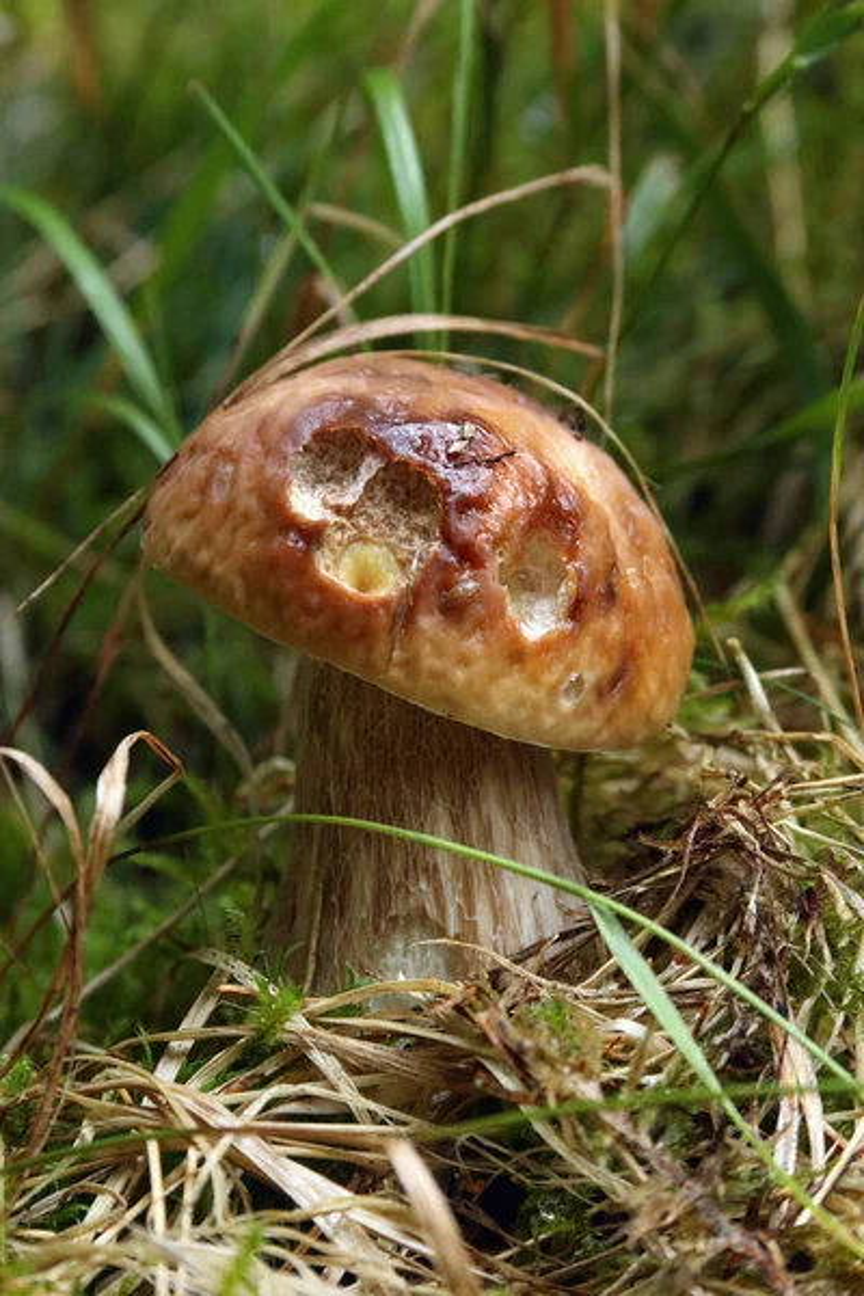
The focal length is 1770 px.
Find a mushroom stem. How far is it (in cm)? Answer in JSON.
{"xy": [400, 875], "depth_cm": 30.0}
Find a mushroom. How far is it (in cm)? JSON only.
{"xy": [426, 640], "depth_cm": 26.5}
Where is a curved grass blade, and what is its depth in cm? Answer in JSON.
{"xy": [538, 878], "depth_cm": 25.8}
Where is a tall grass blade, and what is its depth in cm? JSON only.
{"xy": [405, 178], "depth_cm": 35.2}
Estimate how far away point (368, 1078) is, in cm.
27.7
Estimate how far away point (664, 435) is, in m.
0.478
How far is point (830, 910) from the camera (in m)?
0.288
